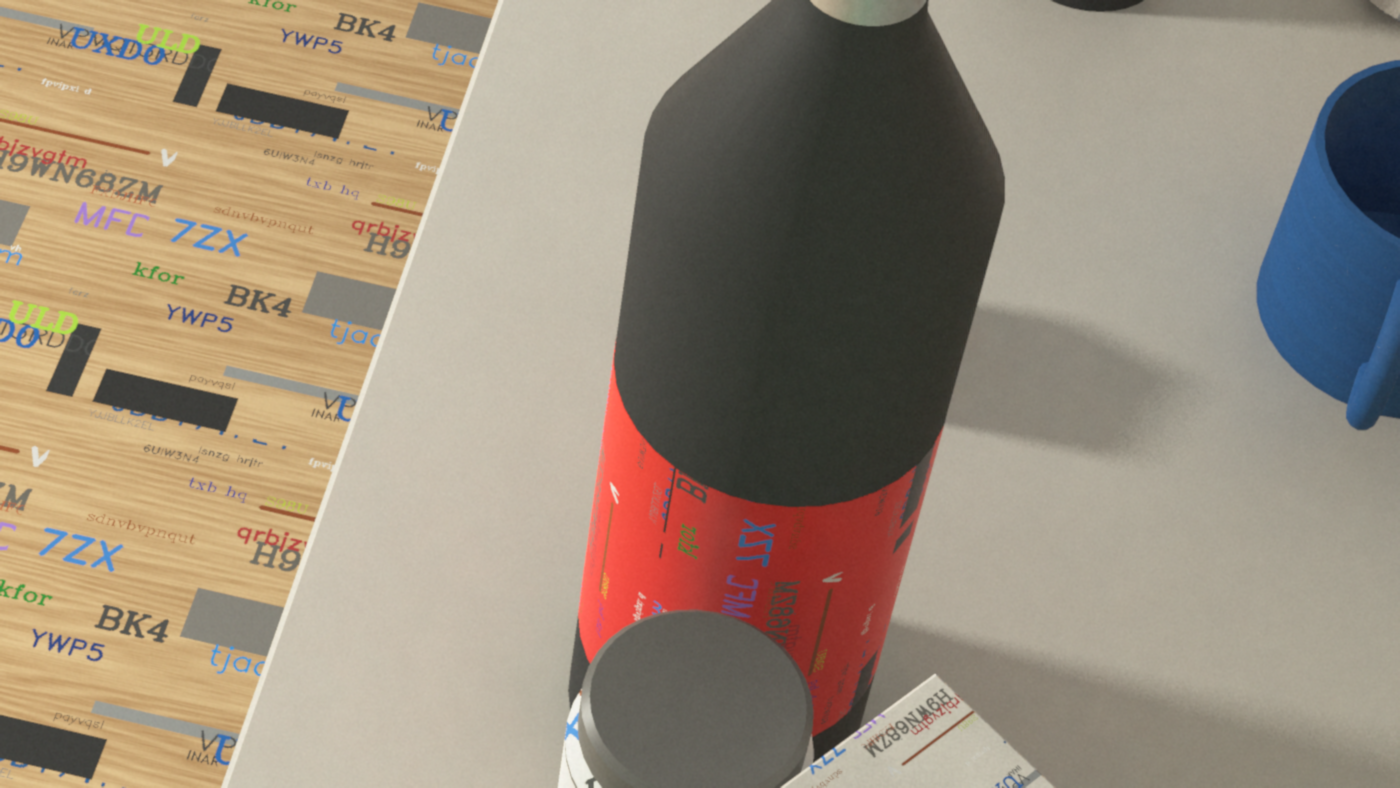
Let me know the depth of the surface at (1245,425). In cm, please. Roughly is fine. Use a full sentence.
The camera sees the surface at (1245,425) at a depth of 101 cm.
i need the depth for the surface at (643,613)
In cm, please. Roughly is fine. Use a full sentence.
The distance between the camera and the surface at (643,613) comes out to 83 cm.
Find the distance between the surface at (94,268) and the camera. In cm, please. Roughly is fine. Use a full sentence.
From where the picture was taken, the surface at (94,268) is about 179 cm away.
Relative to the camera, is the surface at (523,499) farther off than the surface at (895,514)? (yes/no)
yes
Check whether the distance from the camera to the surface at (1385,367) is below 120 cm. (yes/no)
yes
